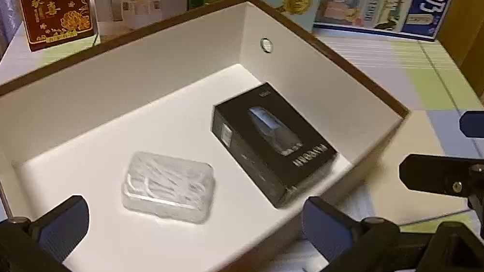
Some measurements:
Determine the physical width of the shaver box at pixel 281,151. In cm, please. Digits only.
8.8

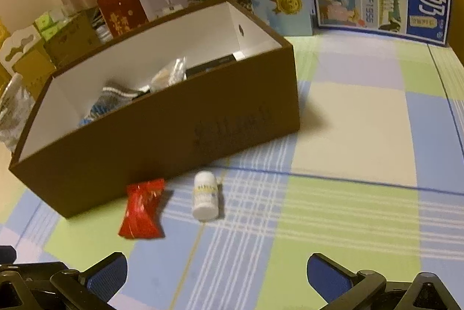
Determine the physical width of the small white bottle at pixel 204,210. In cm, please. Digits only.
2.6

